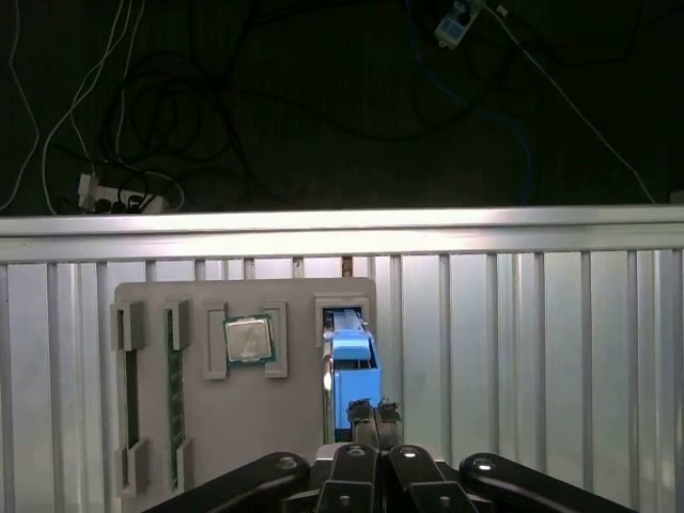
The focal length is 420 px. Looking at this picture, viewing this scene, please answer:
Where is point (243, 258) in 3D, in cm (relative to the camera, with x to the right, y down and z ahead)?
(-8.0, -0.3, 34.3)

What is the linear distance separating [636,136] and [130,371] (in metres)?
1.384

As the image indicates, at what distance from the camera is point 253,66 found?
113.7cm

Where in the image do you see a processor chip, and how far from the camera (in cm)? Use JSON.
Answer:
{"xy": [249, 339], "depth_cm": 32.1}

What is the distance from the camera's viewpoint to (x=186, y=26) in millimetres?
1133

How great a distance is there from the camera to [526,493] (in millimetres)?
97

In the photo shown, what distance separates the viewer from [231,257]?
0.342 m

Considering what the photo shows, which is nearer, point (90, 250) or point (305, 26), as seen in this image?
point (90, 250)

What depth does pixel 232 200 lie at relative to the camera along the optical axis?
3.760 feet

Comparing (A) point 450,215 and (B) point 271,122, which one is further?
(B) point 271,122

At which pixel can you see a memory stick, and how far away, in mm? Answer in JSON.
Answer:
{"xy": [173, 397], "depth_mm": 315}

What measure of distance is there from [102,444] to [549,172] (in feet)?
3.959

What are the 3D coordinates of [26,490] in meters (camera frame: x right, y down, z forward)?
(-0.254, 0.184, 0.338)

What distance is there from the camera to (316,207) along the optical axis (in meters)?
1.155

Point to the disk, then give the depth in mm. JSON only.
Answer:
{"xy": [351, 359], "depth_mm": 186}

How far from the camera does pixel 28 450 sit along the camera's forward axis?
0.337 meters

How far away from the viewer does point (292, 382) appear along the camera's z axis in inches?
13.09

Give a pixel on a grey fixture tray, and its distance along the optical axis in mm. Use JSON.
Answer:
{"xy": [289, 428], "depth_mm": 333}

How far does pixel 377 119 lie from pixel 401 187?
0.645 ft

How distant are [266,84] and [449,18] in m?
0.527
